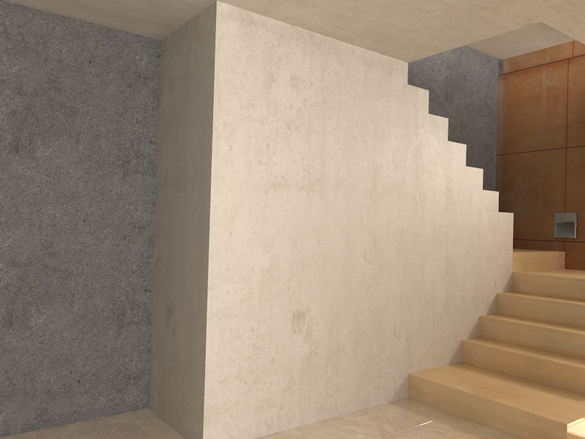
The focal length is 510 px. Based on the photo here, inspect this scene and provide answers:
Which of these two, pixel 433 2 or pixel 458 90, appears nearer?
pixel 433 2

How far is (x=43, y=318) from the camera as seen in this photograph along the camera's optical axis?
9.95 ft

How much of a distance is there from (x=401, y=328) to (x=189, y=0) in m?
2.62

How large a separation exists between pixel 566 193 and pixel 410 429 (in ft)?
11.0

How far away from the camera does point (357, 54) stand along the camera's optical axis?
347cm

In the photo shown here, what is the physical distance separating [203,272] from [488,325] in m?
2.65

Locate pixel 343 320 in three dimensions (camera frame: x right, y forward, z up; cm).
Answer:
(34, 340, -68)

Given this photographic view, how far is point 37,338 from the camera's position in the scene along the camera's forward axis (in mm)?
3014

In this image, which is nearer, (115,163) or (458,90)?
(115,163)

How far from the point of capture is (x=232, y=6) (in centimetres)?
288

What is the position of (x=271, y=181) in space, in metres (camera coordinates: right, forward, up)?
(-0.13, 3.04, 0.23)

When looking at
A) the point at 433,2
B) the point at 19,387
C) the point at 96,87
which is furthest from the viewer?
the point at 96,87

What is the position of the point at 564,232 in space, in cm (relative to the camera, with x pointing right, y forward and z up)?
(282, 526, -13)

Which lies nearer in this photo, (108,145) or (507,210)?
(108,145)

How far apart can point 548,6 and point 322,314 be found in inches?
87.0

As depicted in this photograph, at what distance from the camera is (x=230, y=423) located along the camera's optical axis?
114 inches

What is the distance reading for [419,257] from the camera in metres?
3.87

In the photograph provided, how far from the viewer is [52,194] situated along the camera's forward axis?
10.0 feet

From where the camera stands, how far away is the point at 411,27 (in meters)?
3.11

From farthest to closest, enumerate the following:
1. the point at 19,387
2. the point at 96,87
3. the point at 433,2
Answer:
the point at 96,87
the point at 19,387
the point at 433,2

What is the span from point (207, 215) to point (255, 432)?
1.31m

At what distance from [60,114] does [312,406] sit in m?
2.40

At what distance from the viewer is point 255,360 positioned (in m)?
2.98
